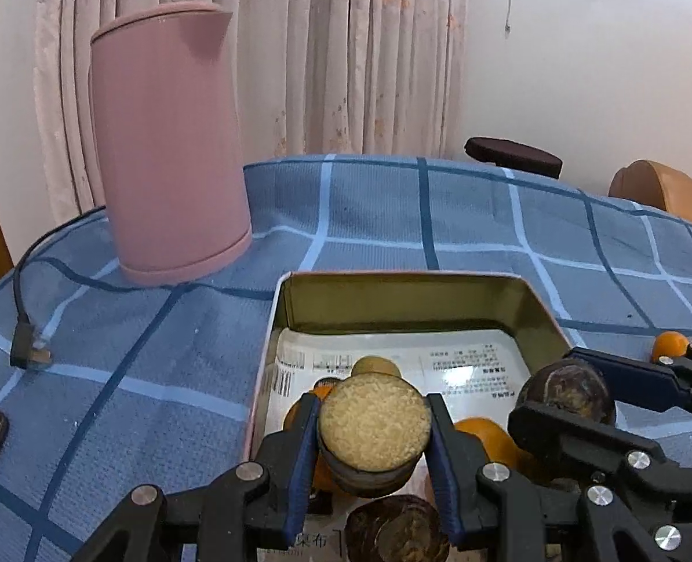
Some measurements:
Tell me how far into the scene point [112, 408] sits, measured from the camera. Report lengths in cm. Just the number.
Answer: 16.3
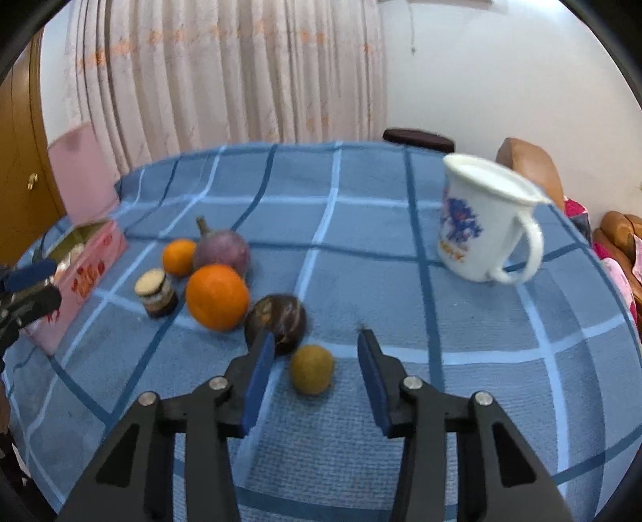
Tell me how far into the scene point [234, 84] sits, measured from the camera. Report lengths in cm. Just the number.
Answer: 98.3
